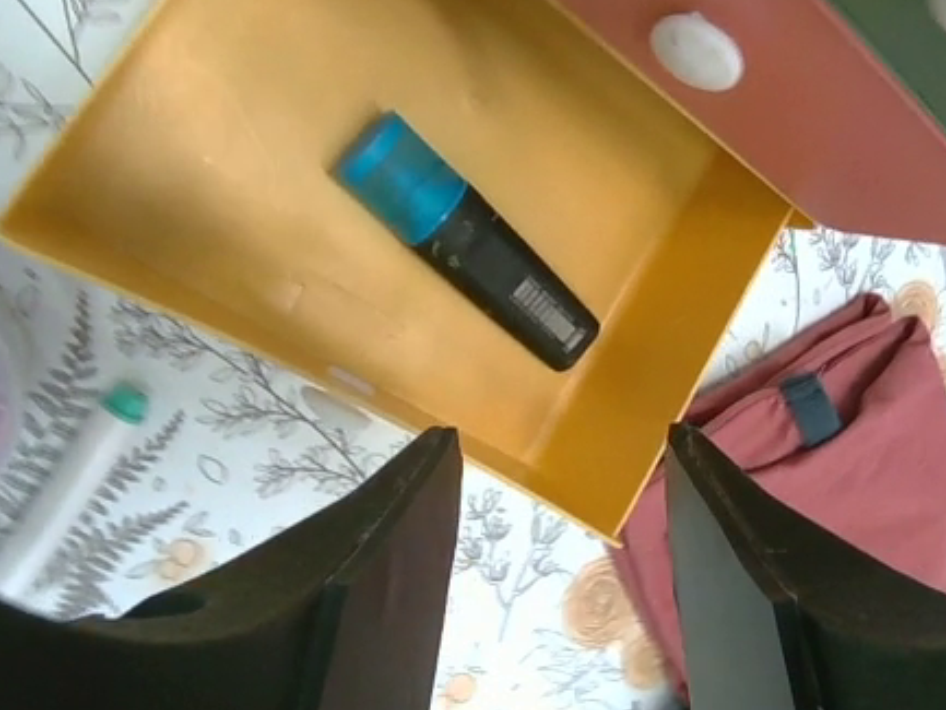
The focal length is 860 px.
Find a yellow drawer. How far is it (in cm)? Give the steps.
Position in the image: (337, 3)
Edges: (150, 16), (686, 397)
Size in the image = √((686 - 150)² + (397 - 16)²) = 658 px
Real size ≈ 18.9 cm
Distance from the camera = focal length × real size / size in the image = 860 × 18.9 / 658 = 24.7 cm
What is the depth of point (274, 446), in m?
0.269
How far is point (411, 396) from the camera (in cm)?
28.9
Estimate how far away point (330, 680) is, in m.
0.072
